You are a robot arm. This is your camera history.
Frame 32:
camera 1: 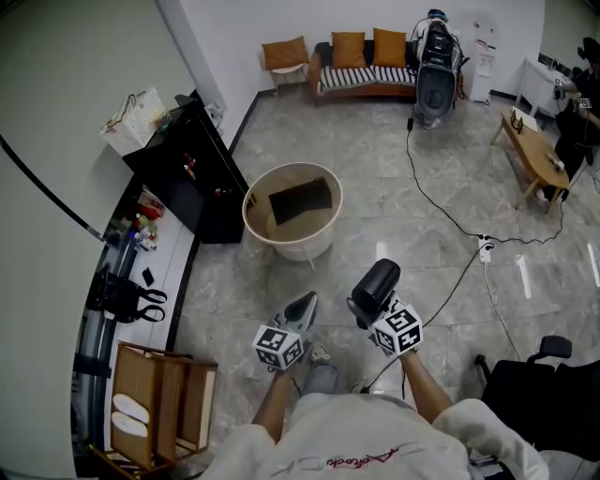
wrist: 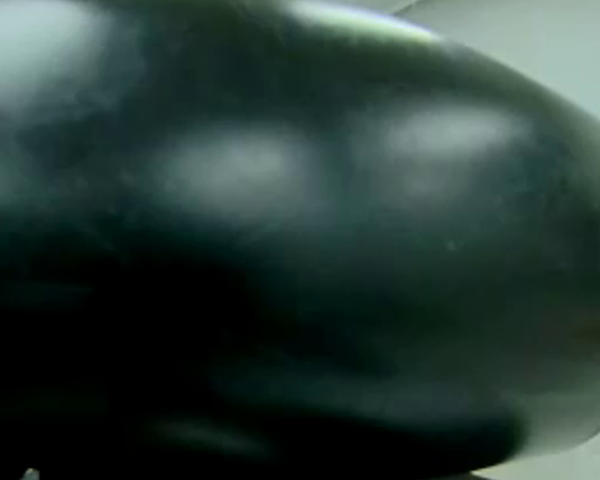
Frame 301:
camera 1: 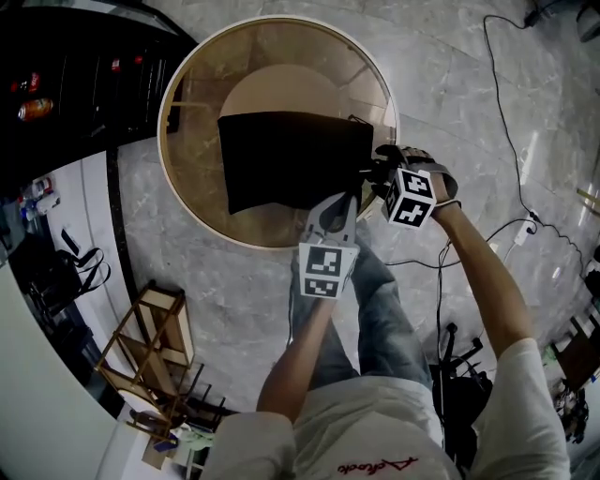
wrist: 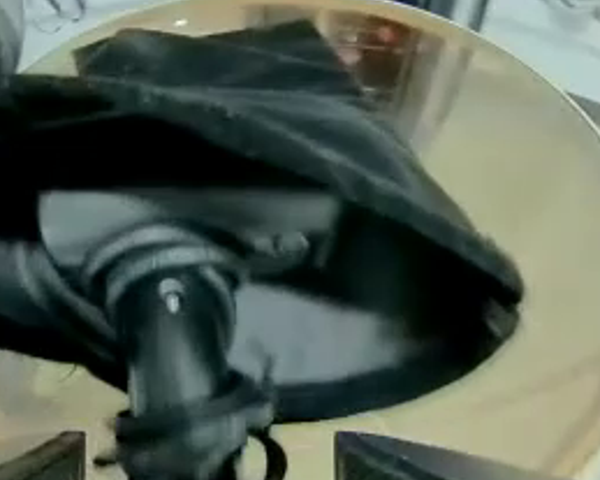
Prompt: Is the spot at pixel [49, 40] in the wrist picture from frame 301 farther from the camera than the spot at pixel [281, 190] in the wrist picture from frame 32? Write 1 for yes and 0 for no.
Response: 1

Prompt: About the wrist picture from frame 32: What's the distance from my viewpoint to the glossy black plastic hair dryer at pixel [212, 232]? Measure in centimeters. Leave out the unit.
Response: 5.9

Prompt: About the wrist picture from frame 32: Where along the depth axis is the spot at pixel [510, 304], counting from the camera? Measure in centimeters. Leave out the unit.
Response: 8.4

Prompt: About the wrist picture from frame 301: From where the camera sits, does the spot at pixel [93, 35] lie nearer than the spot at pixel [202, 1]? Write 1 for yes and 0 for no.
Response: 1

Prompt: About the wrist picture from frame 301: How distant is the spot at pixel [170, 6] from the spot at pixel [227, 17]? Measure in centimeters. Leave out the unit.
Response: 8.2

